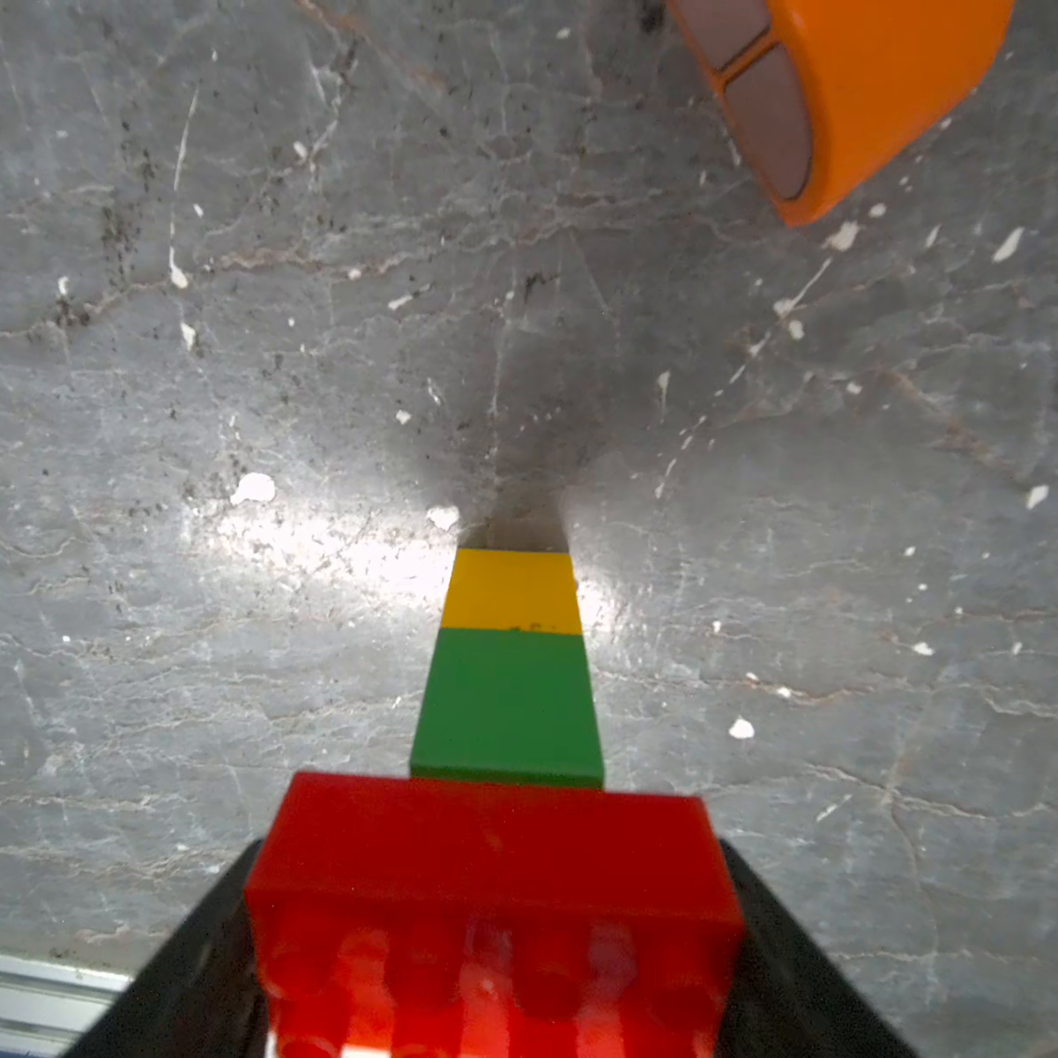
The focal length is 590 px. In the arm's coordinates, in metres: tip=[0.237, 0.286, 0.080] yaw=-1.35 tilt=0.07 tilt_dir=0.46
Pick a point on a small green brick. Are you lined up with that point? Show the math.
Small green brick: pixel (510, 707)
Going straight down, the gripper lands at: (498, 868)
Offset right in the image ≈ 0.002 m
Offset up in the image ≈ 0.013 m
Image right, in the arm's axes = (cos(yaw), sin(yaw)) = (cos(-1.35), sin(-1.35)) = (0.219, -0.976)
Image up, in the arm's axes = (-sin(yaw), cos(yaw)) = (0.976, 0.219)
Move = offset right × image right + offset up × image up = 0.002 × (0.219, -0.976) + 0.013 × (0.976, 0.219) = (0.013, 0.001) m
Goal = tip + move = (0.237, 0.286) + (0.013, 0.001) = (0.250, 0.287) m
Distance to move = √(0.013² + 0.001²) = 0.013 m
Lined up (within 0.02 m)? 0.013 < 0.02, so yes
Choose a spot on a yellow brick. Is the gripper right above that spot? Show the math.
Yellow brick: pixel (510, 589)
Going straight down, the gripper lands at: (498, 868)
Offset right in the image ≈ 0.002 m
Offset up in the image ≈ 0.016 m
Image right, in the arm's axes = (cos(yaw), sin(yaw)) = (cos(-1.35), sin(-1.35)) = (0.219, -0.976)
Image up, in the arm's axes = (-sin(yaw), cos(yaw)) = (0.976, 0.219)
Move = offset right × image right + offset up × image up = 0.002 × (0.219, -0.976) + 0.016 × (0.976, 0.219) = (0.016, 0.002) m
Goal = tip + move = (0.237, 0.286) + (0.016, 0.002) = (0.253, 0.288) m
Distance to move = √(0.016² + 0.002²) = 0.016 m
Lined up (within 0.02 m)? 0.016 < 0.02, so yes
